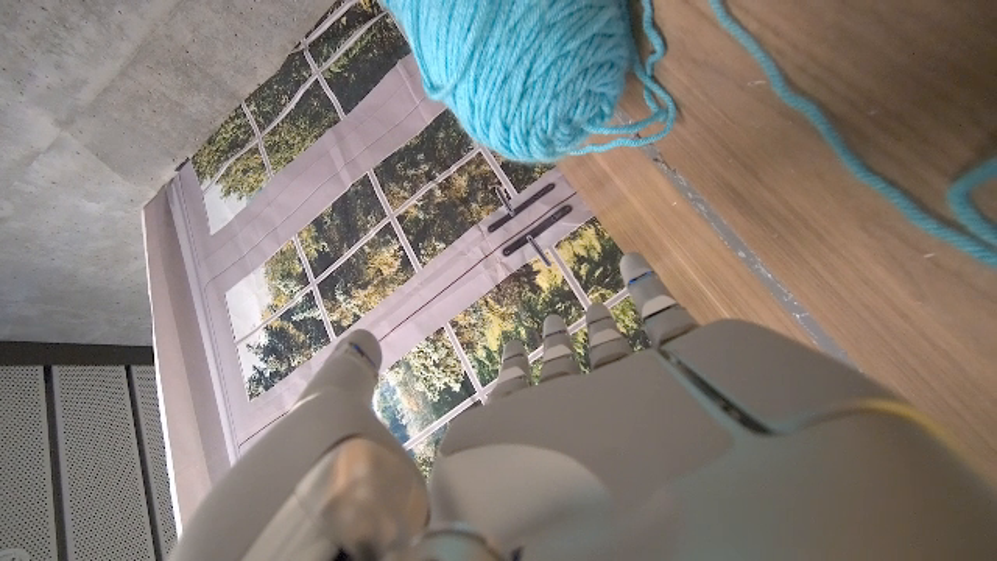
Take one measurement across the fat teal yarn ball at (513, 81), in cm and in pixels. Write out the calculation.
Actual size ≈ 11.8 cm
Opposite edges: (422, 81), (625, 81)
Size in the image = 625 − 422 = 203 px
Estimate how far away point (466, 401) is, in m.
0.526
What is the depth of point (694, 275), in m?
0.318
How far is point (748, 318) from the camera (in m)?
0.274
